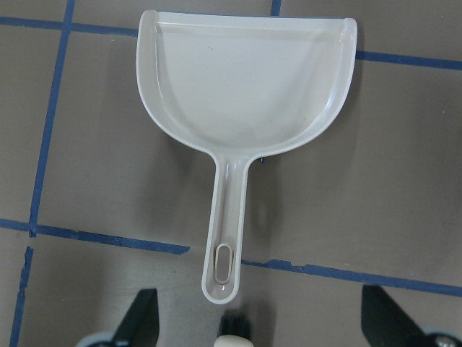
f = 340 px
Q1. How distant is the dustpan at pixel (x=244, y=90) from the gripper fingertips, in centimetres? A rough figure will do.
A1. 27 cm

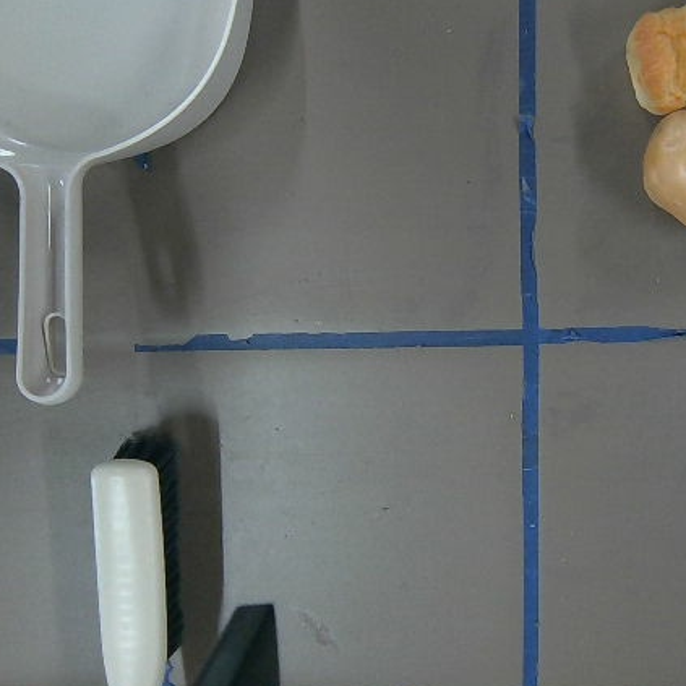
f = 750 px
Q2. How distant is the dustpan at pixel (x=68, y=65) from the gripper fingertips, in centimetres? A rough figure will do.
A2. 45 cm

